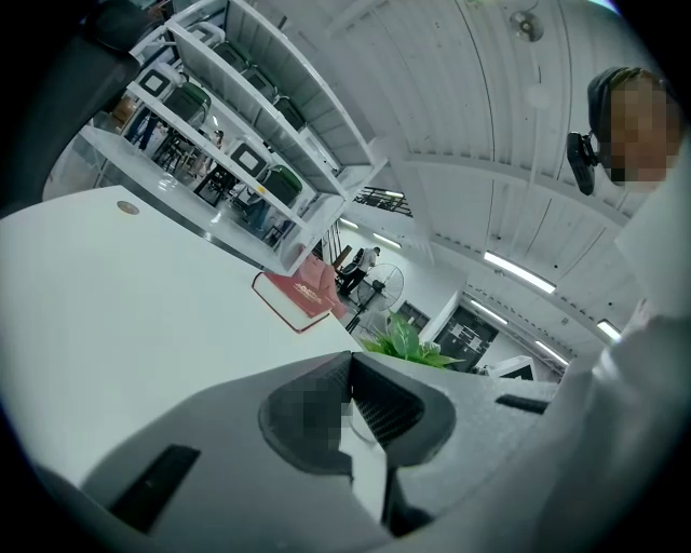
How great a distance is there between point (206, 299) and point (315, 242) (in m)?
1.14

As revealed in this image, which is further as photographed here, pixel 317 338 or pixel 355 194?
pixel 355 194

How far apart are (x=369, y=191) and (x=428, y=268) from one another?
3194 mm

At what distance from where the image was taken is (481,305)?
4.00m

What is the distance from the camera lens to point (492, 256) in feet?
6.54

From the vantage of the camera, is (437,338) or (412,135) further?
(437,338)

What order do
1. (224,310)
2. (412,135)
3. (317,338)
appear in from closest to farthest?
1. (224,310)
2. (317,338)
3. (412,135)

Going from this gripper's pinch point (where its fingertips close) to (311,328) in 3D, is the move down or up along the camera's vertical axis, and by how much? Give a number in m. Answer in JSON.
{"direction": "down", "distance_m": 0.091}

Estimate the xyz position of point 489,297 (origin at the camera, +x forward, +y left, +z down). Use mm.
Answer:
(3808, -4066, 695)

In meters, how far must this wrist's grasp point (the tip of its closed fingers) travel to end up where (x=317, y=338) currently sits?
0.30

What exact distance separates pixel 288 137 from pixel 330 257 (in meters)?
3.95

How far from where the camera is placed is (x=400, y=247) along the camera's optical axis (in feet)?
16.25

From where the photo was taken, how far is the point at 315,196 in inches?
66.38

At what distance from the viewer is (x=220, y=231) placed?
0.94 m

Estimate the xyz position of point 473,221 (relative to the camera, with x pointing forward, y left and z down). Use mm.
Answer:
(2259, -2081, -861)

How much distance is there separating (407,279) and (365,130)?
374.2cm

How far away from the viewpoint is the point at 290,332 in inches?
12.79

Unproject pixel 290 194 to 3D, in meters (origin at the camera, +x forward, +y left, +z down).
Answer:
(1.138, 0.439, -0.602)

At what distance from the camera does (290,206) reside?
1.22 meters

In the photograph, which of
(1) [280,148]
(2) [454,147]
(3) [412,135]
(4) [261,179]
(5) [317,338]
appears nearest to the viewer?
(5) [317,338]

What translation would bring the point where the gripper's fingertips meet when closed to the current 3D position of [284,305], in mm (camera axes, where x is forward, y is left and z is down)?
(234, 150, 17)

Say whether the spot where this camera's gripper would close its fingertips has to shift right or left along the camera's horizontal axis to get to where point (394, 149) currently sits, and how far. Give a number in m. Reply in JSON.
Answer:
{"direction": "right", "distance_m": 0.614}

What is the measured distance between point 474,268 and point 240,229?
178.16 inches

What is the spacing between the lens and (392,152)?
186.1cm

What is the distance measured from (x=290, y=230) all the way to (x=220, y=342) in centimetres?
167.7

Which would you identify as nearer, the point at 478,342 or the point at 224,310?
the point at 224,310

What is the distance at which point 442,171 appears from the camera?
189.7cm
